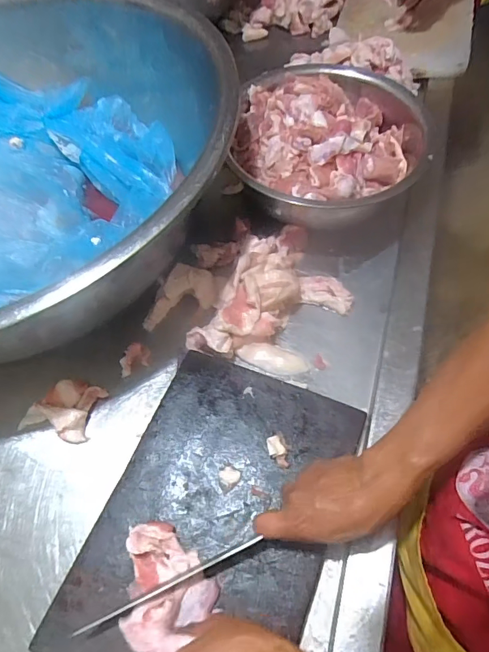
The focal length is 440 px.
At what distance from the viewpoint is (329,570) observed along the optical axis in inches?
19.58

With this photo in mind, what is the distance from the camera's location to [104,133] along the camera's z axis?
769 mm

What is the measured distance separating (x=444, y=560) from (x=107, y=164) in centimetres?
74.6

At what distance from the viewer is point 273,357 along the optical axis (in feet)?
2.064

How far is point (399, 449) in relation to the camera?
0.405m

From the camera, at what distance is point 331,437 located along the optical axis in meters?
0.547

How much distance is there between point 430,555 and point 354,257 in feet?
1.468

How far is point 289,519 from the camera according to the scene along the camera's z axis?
0.441 m

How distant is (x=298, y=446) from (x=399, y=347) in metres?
0.205

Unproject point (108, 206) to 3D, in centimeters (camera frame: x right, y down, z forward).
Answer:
(-23.9, -21.0, 77.4)

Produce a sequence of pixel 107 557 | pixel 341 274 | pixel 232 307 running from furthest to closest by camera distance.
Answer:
pixel 341 274 → pixel 232 307 → pixel 107 557

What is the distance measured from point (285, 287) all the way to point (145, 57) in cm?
52.6

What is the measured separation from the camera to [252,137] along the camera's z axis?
2.378 feet

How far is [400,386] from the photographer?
1.931ft

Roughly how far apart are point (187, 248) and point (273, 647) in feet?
1.829

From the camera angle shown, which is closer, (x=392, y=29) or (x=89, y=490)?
(x=89, y=490)

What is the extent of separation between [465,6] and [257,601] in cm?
132.7

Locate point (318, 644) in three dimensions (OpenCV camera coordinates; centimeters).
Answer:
(7.9, 33.9, 46.9)

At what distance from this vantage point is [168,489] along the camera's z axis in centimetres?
52.5

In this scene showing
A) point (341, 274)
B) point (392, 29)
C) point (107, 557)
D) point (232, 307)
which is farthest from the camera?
point (392, 29)

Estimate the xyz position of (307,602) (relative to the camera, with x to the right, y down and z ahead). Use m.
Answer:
(0.067, 0.296, 0.471)

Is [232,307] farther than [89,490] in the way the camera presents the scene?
Yes
